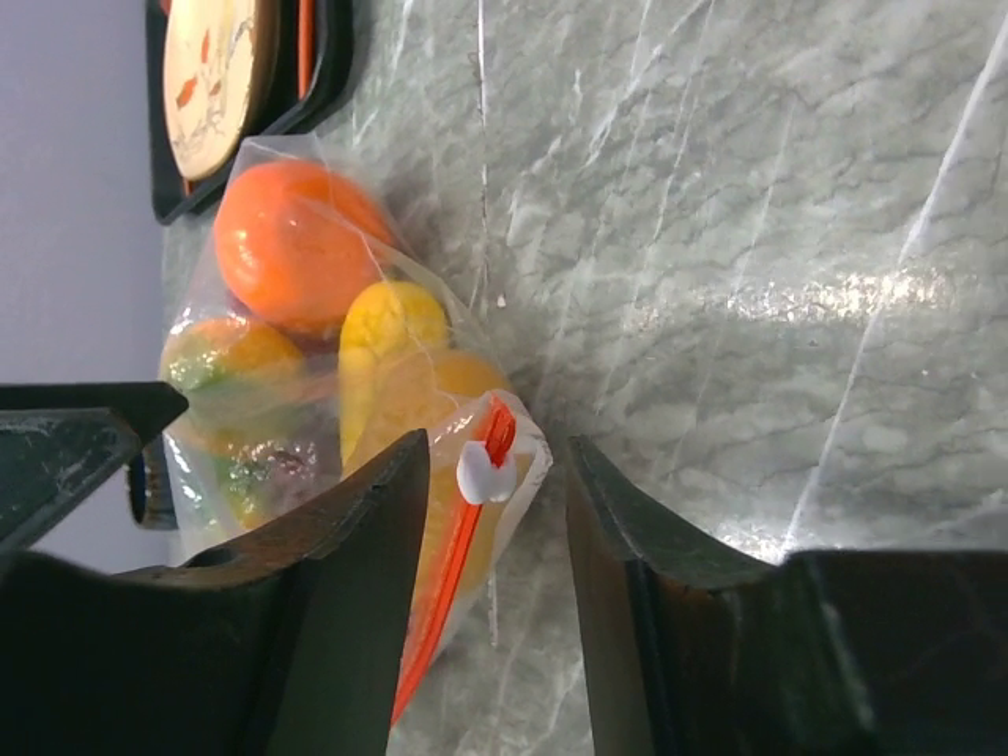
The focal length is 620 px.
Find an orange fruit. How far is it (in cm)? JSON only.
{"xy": [295, 224], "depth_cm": 26.1}
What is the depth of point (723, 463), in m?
0.189
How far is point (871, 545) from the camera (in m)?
0.160
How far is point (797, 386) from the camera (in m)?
0.173
